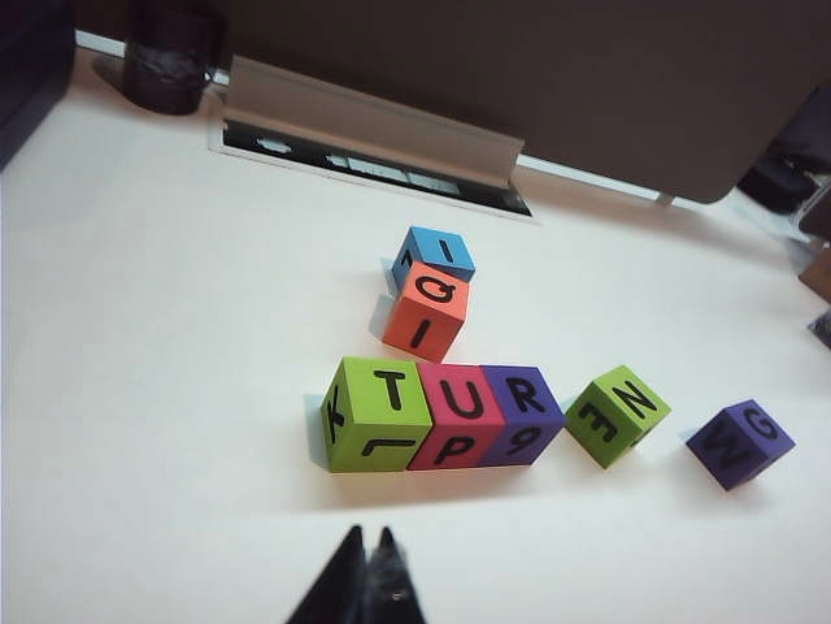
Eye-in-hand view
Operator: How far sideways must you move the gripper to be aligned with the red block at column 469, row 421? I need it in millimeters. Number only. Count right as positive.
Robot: +34
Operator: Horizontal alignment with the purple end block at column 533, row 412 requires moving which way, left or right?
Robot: right
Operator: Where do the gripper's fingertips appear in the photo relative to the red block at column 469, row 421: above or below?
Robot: below
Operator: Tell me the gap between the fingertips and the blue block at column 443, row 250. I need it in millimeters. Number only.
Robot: 420
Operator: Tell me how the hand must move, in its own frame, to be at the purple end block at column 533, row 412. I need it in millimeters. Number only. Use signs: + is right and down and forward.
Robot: (+78, +170, +249)
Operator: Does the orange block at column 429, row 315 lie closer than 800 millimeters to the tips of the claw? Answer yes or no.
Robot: yes
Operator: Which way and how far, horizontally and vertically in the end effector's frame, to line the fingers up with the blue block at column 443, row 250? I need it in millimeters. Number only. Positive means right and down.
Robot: (+20, +117)
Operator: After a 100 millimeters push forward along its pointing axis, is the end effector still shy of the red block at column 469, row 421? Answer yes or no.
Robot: yes
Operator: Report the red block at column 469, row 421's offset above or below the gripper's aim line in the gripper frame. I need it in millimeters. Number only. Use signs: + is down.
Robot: +157
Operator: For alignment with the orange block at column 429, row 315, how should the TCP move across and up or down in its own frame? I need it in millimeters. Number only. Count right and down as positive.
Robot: (+8, +137)
